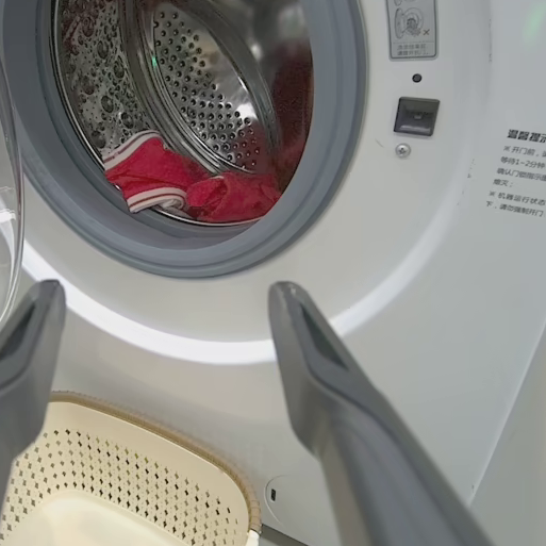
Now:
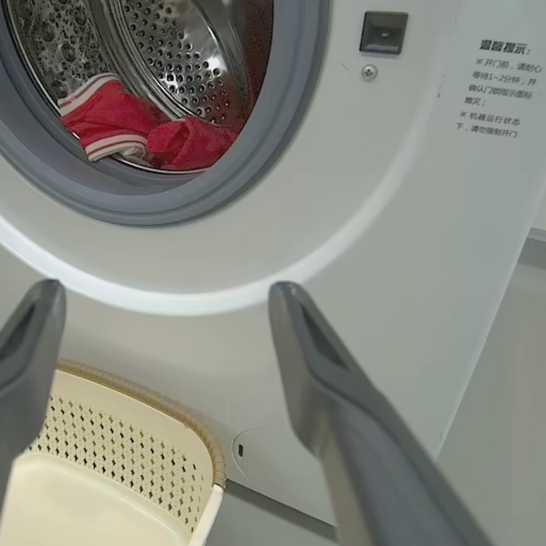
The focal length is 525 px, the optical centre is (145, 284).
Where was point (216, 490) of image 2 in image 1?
[252, 535]
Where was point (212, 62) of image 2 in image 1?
[243, 111]
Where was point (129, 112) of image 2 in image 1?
[169, 167]
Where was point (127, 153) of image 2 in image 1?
[166, 205]
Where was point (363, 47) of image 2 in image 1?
[397, 128]
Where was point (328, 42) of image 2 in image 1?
[364, 121]
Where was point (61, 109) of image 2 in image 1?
[104, 162]
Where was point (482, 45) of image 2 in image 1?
[509, 134]
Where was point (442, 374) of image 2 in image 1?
[474, 429]
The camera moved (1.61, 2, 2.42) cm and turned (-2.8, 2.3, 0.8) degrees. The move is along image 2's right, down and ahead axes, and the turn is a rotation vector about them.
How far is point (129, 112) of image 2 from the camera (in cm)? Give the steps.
Match in image 1: (169, 167)
Lens distortion: small
Without the rotation = (169, 167) rotated by (2.8, -2.3, -0.8) degrees = (146, 140)
Disparity in y = 140 - 112 = 28 px
Pixels from centre = 140 - 284 = -144 px
Depth = (focal length * move down - pixels from centre * move ahead) / disparity = (525 * 2 - (-144) * 2.42) / 28 = (1050 - (-348.48)) / 28 = 1398.48 / 28 = 49.9 cm
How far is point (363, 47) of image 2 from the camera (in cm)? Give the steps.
Match in image 1: (397, 128)
Lens distortion: small
Without the rotation = (397, 128) rotated by (2.8, -2.3, -0.8) degrees = (373, 99)
Disparity in y = 99 - 47 = 52 px
Pixels from centre = 99 - 284 = -185 px
Depth = (focal length * move down - pixels from centre * move ahead) / disparity = (525 * 2 - (-185) * 2.42) / 52 = (1050 - (-447.7)) / 52 = 1497.7 / 52 = 28.8 cm
